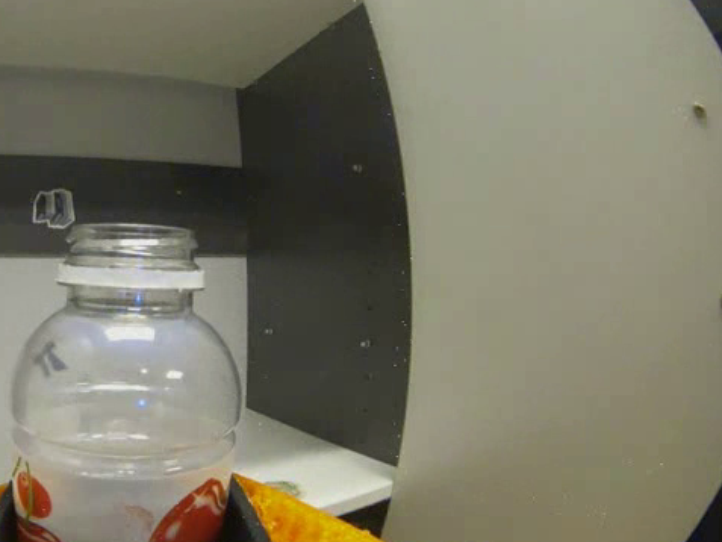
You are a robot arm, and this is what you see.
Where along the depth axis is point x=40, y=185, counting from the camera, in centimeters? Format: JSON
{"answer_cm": 38.6}
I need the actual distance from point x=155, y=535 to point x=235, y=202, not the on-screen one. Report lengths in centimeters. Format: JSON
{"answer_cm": 47.9}
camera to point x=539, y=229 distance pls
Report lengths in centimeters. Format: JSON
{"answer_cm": 27.0}
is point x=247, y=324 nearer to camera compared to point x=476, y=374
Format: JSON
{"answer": false}
